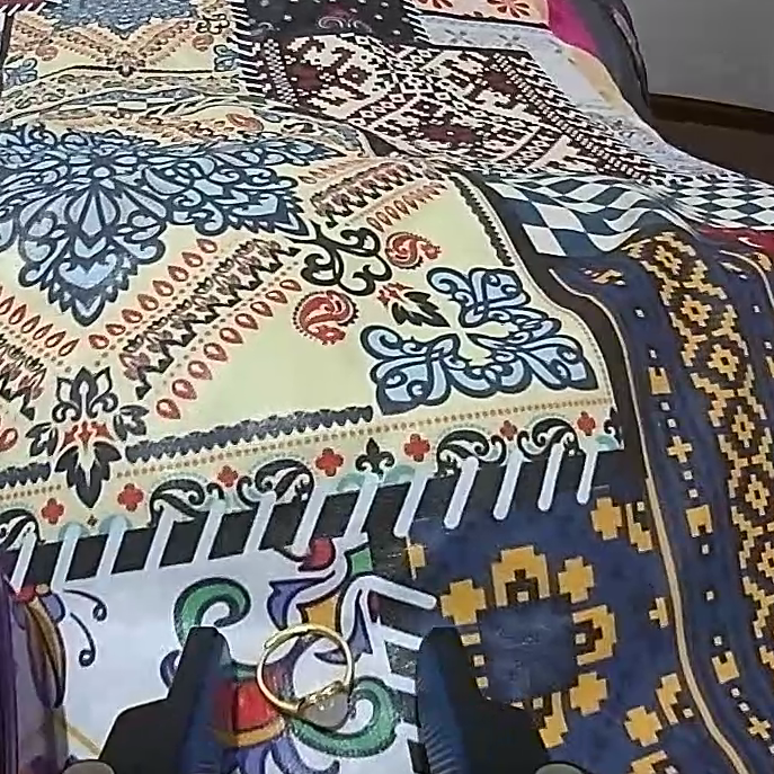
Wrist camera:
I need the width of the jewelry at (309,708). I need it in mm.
Around 18 millimetres across.

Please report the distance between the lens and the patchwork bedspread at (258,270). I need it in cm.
Its depth is about 15.7 centimetres.

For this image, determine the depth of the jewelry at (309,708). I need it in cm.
Its depth is about 12.5 centimetres.

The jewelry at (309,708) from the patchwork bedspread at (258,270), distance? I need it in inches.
Around 3.9 inches.

